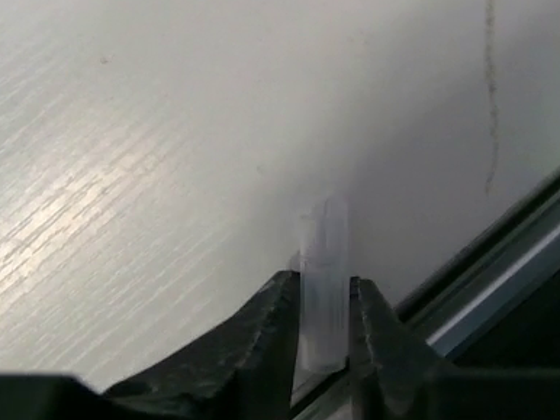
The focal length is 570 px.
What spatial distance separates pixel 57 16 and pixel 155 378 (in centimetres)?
9.8

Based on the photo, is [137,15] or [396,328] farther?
[137,15]

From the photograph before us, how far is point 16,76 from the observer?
0.143 m

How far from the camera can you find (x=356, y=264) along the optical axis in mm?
151

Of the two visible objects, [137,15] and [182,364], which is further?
[137,15]

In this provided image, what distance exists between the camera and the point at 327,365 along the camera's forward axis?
15.1 cm

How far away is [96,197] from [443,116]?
9.1cm

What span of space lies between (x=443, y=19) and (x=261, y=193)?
6.5 cm

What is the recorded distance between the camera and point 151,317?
151 mm

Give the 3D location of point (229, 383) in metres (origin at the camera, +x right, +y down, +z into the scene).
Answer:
(-0.007, 0.024, 0.080)

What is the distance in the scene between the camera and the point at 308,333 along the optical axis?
0.150 meters

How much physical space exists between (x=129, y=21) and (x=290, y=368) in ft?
0.307

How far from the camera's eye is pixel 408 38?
0.144m

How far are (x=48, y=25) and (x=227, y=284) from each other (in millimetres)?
76

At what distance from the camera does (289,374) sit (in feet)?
0.464

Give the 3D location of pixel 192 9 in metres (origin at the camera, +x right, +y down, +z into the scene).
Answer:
(-0.021, -0.049, 0.142)

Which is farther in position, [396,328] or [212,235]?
[212,235]

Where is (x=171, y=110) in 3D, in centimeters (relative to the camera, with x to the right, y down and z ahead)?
(-2.6, -2.4, 14.5)

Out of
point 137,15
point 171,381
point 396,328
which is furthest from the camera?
point 137,15

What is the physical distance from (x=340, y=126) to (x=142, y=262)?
6.1cm

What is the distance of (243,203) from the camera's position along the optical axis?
5.83 inches

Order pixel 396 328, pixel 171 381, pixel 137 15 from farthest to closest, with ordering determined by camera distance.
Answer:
pixel 137 15
pixel 396 328
pixel 171 381

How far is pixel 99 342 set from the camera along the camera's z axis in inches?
5.96
